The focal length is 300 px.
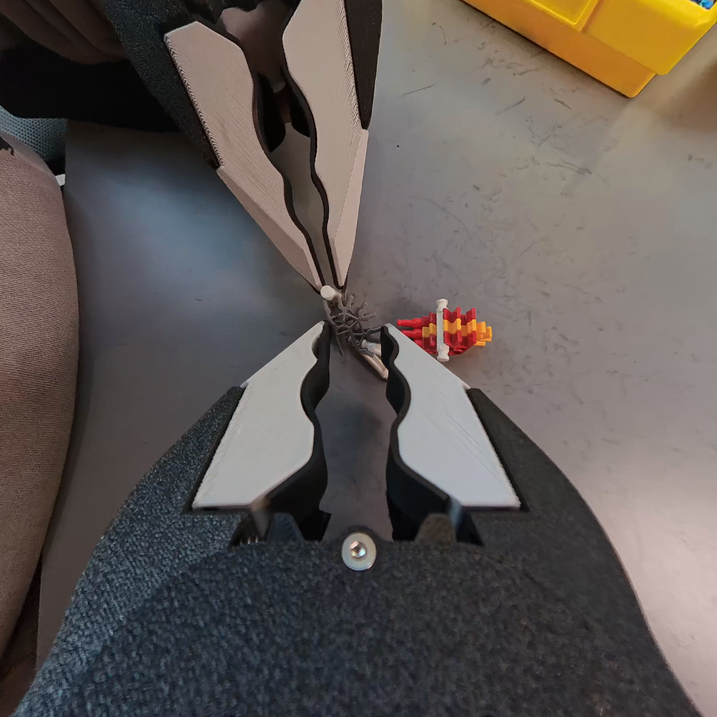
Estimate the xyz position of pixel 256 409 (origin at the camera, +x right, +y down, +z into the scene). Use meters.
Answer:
(-0.029, 0.015, 0.087)

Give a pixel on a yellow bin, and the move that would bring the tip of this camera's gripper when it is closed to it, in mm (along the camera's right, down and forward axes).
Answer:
[582,39], offset (156, -208, 57)

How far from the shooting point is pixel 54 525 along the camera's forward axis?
14.4 cm

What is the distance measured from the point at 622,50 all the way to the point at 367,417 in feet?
0.94

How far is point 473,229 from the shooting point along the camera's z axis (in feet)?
0.63

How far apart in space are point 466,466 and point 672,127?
31.3 cm

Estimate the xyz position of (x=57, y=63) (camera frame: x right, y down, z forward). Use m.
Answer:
(-0.197, -0.193, 0.196)

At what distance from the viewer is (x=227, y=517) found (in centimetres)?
6.0

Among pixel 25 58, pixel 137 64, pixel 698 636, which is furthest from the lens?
pixel 25 58

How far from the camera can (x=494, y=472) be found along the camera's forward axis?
69mm

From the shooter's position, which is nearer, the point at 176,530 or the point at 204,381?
the point at 176,530

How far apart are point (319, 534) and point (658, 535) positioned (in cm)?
16.6

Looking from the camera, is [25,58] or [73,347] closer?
[73,347]

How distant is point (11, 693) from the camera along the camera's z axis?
0.14 m

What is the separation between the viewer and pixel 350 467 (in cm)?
15.4

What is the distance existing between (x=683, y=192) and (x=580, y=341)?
13.8 centimetres

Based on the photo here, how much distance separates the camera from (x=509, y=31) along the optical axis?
23.9cm

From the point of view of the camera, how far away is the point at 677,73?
0.756 ft

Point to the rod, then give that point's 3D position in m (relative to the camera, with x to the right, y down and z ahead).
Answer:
[329,291], at (-0.014, -0.033, 0.148)
